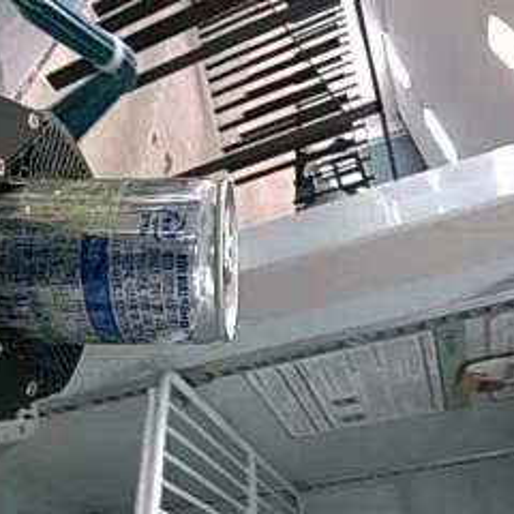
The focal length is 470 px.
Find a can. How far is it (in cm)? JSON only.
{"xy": [56, 262], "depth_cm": 13.1}
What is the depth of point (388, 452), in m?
0.48
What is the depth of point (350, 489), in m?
0.54
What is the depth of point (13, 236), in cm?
13.3
